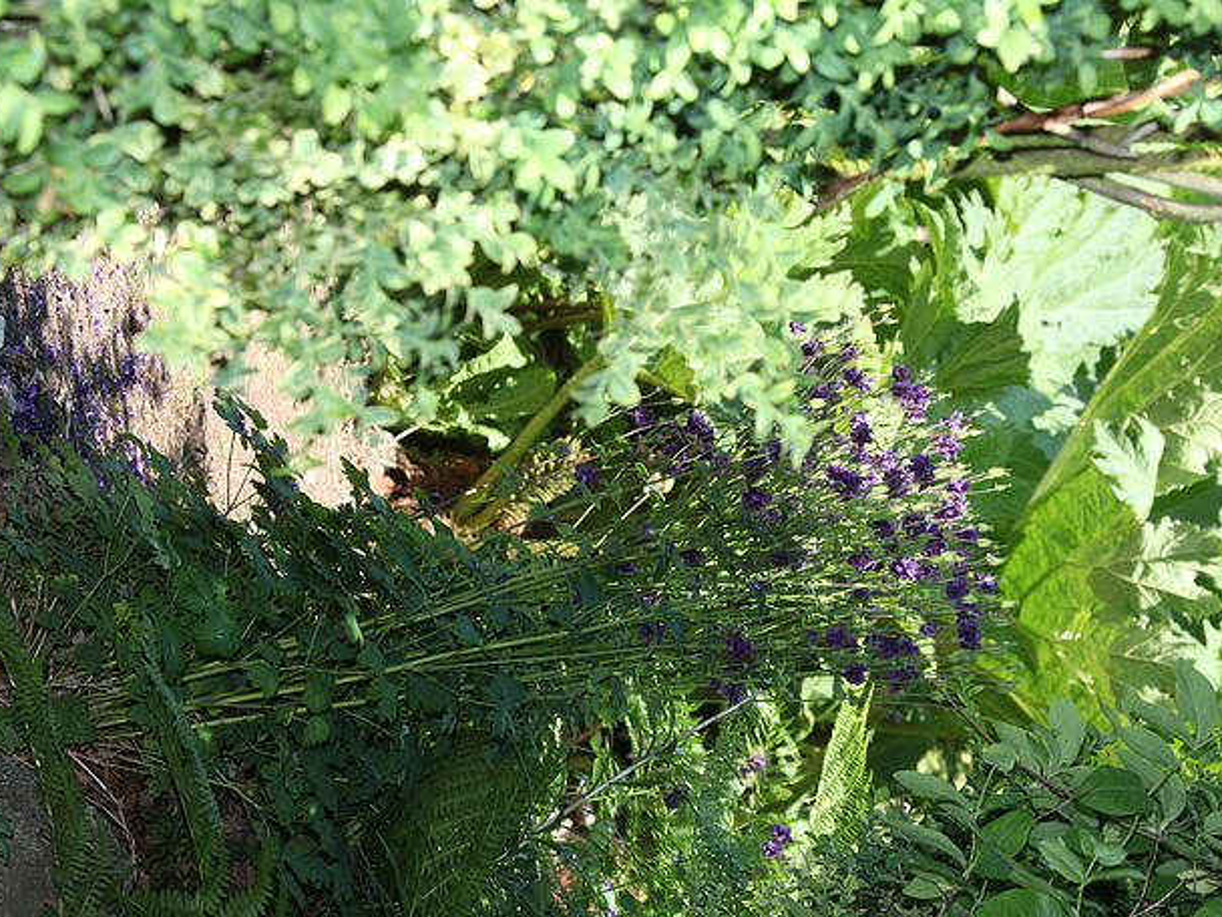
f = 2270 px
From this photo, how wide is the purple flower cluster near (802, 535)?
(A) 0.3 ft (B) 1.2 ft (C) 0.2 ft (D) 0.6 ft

(B) 1.2 ft

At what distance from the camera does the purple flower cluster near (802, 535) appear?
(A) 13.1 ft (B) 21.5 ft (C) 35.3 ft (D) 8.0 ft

(D) 8.0 ft

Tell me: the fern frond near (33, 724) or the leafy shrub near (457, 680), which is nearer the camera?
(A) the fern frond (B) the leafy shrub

(A) the fern frond

